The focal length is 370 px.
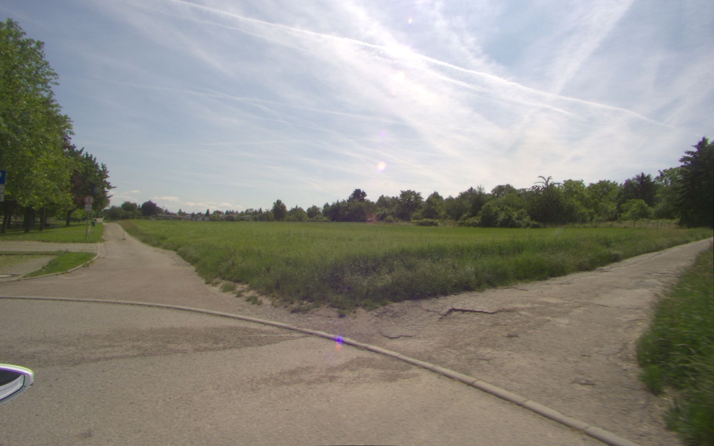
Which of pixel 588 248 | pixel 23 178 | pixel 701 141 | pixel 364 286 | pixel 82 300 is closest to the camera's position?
pixel 364 286

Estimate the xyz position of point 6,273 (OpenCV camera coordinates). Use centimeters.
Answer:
(-1087, 131, 1129)

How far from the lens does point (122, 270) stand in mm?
12758

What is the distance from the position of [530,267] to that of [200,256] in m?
12.4

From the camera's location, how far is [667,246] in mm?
19741

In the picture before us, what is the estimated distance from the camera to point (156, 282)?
33.0 ft

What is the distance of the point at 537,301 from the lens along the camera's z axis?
261 inches

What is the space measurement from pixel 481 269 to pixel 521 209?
7392 centimetres

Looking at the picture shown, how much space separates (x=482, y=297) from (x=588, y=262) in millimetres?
6655

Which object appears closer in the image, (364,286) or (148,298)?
(364,286)

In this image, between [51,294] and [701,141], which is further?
[701,141]

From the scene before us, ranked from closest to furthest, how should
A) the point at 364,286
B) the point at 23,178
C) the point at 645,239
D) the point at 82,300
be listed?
the point at 364,286 < the point at 82,300 < the point at 645,239 < the point at 23,178

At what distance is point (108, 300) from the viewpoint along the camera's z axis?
25.2 ft

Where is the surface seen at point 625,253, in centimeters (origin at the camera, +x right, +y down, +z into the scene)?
(1027, 88, 1397)

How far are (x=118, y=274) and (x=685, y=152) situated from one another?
65773mm

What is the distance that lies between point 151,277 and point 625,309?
1189 centimetres

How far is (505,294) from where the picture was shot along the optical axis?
733 centimetres

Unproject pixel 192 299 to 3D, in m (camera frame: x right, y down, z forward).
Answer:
(-3.50, 1.41, 7.75)

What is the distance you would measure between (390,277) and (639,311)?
417 centimetres

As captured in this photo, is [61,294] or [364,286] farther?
[61,294]

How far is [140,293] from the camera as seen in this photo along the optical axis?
8.43m

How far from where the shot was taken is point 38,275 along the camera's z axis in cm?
1131

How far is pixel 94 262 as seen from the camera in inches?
585
